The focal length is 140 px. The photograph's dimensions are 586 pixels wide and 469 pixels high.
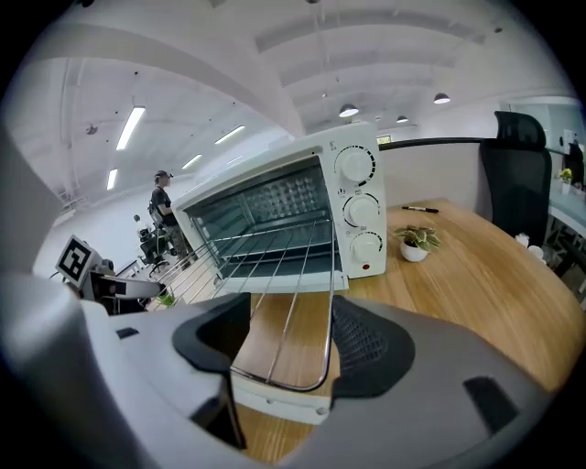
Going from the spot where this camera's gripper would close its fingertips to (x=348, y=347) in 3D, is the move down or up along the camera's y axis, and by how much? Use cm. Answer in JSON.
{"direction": "down", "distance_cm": 1.8}

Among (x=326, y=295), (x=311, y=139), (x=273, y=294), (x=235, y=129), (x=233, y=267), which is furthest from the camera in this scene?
(x=235, y=129)

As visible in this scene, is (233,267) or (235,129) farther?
(235,129)

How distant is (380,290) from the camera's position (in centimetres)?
21.7

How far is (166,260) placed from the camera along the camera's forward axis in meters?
2.985

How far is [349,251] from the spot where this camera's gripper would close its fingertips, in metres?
0.151

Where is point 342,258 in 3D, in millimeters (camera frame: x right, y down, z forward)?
(88, 53, 231)

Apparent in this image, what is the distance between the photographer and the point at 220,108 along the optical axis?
271.1 centimetres

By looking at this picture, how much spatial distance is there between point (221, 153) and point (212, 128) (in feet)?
4.168

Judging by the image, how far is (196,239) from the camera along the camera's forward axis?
29.7 cm

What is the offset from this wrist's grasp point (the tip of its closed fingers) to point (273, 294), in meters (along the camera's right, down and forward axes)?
(-0.037, 0.096, 0.185)

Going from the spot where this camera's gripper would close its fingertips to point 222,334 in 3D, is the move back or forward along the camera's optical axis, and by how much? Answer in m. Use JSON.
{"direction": "back", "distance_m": 0.049}

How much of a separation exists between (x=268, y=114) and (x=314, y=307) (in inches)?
112.15

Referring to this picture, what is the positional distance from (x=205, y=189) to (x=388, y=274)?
0.391 m

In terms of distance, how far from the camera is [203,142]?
3.910m

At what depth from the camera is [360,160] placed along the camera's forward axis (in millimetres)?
150

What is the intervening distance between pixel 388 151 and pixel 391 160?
0.037 metres

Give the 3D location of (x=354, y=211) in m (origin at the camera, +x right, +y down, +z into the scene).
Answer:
(0.086, -0.024, 0.180)

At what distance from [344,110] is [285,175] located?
4023mm

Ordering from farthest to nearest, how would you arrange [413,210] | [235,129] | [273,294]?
1. [235,129]
2. [413,210]
3. [273,294]

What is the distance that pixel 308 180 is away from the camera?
41.7 centimetres

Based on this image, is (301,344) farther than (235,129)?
No

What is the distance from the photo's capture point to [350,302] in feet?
0.240

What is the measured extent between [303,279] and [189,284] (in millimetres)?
434

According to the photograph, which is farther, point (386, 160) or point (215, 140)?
point (215, 140)

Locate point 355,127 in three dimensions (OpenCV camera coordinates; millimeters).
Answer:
(77, -124, 139)

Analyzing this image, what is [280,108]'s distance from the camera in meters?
2.362
